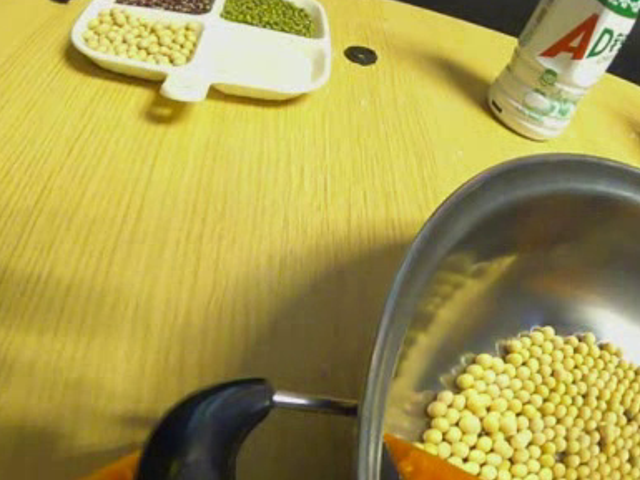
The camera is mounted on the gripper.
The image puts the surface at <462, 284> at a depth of 19.3 centimeters.
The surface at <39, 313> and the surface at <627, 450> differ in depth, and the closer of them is the surface at <39, 313>.
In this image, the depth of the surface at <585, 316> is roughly 23.2 centimeters.
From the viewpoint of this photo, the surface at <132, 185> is 21.8 centimeters away.
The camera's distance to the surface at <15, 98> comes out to 23.0 centimeters.
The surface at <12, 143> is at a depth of 21.0 centimeters.
